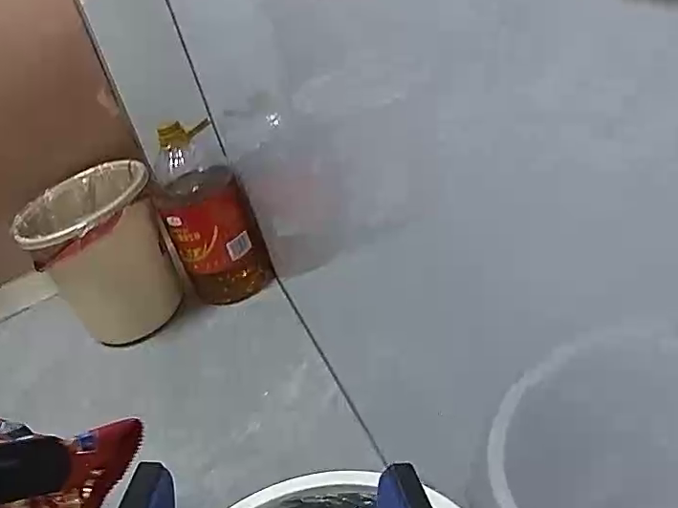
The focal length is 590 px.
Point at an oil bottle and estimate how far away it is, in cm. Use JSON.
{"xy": [202, 201], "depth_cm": 99.1}
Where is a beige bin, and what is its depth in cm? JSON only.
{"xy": [91, 232], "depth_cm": 93.7}
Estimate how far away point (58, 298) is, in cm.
133.7
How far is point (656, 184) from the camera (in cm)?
11.0
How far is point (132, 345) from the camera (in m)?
1.11
